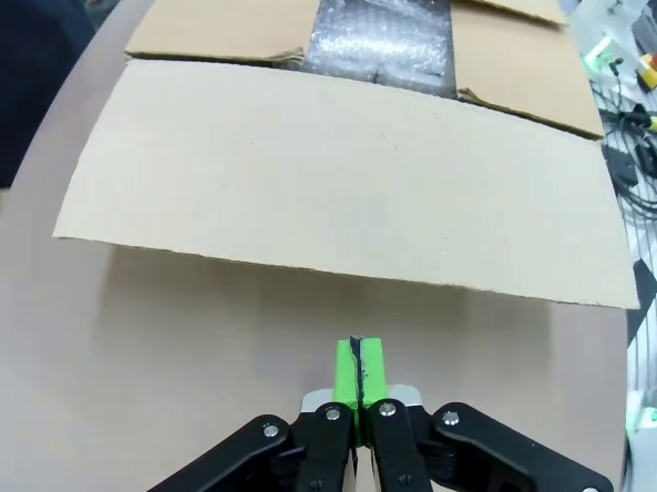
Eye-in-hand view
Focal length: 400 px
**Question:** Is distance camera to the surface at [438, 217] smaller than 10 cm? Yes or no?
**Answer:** no

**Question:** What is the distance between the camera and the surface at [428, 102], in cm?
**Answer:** 23.2 cm

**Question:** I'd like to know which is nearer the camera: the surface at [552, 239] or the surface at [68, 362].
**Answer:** the surface at [552, 239]

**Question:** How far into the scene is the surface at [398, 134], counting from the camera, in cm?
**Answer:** 21.7 cm

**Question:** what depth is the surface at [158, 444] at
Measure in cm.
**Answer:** 23.5 cm

